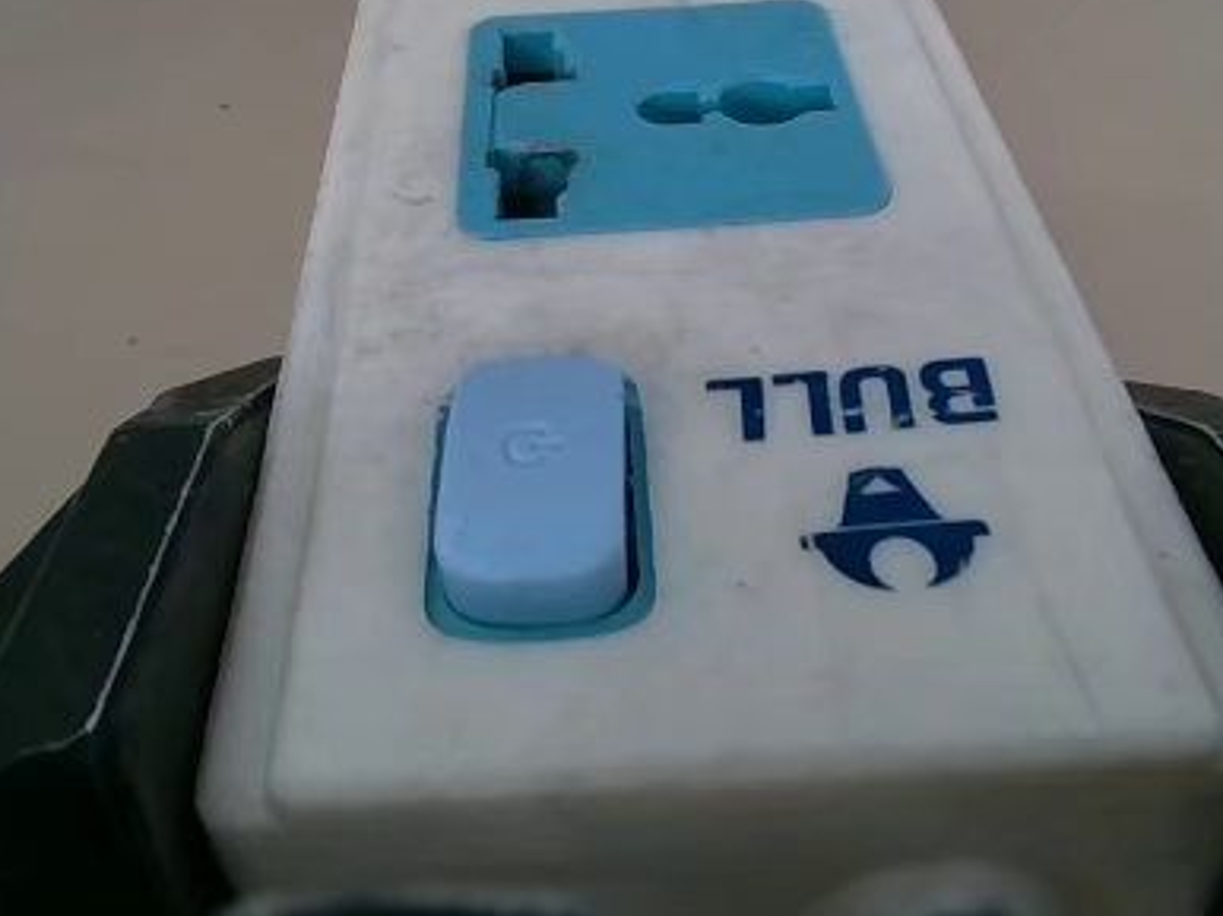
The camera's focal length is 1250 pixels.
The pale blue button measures one centimetre across.
